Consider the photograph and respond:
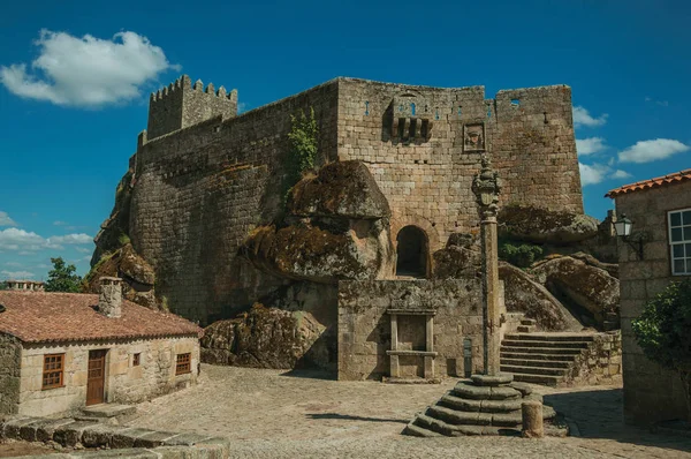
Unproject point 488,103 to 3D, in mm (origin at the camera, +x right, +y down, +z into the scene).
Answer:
(6497, -5714, 25641)

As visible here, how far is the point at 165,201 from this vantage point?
3272 centimetres

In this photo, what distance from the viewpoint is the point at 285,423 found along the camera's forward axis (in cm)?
1219

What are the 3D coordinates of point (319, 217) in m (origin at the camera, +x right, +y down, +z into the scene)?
(-1.06, -0.49, 23.09)

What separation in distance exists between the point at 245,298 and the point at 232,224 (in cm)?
401

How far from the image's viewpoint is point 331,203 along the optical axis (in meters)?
22.7

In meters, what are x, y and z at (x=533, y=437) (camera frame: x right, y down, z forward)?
(3.20, 3.53, 9.61)

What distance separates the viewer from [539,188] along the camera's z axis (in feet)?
81.6

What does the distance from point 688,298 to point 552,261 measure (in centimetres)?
1397

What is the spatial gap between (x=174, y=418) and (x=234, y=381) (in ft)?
17.9

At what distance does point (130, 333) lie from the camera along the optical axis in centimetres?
1678

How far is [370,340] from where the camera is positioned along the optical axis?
18.5 m

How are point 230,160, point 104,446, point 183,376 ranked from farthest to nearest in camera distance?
point 230,160 → point 183,376 → point 104,446

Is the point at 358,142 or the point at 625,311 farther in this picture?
the point at 358,142

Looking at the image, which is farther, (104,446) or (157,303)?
(157,303)

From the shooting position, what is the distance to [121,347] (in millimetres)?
16484

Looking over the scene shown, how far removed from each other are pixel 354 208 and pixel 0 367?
513 inches

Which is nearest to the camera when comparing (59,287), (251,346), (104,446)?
(104,446)

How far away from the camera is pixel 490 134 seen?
83.7 ft

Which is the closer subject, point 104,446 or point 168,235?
point 104,446

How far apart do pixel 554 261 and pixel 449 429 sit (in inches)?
586

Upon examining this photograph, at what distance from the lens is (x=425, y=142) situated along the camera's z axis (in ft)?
83.8

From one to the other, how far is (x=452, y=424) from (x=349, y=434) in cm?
193
